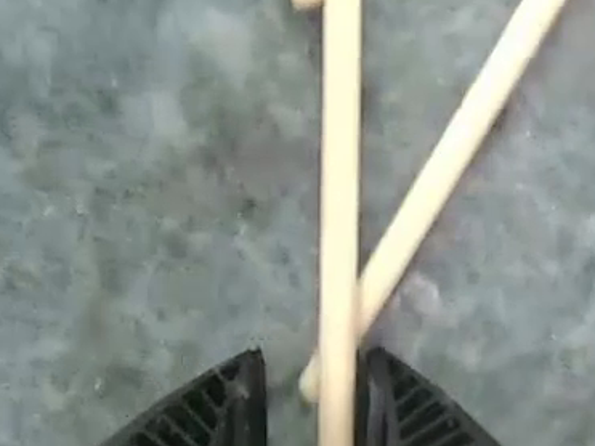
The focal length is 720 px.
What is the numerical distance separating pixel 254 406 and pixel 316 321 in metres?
0.018

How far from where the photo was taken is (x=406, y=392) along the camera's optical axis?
0.112 m

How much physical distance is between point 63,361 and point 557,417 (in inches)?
3.37

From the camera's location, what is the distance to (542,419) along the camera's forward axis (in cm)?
12.3

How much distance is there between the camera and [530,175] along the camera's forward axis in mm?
123

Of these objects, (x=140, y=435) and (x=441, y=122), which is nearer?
(x=140, y=435)

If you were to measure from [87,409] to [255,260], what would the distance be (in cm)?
3.9

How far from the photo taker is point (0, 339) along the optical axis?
4.88 inches

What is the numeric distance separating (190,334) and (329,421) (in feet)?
0.093

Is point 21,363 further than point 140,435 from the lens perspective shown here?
Yes

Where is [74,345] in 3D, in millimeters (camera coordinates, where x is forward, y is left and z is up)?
(124, 38, -21)

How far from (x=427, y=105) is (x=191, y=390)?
0.061 metres

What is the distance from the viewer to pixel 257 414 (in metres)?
0.117

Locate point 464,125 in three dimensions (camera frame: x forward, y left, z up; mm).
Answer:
(119, -27, 16)

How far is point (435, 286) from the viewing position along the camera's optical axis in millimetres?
123

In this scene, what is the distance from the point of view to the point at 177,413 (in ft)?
0.355

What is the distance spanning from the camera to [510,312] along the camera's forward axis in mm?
123

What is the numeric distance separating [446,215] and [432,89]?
0.070ft

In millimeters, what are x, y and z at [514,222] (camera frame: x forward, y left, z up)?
(123, -37, 0)

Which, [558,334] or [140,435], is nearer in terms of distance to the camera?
[140,435]

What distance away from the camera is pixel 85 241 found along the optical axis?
0.405 ft
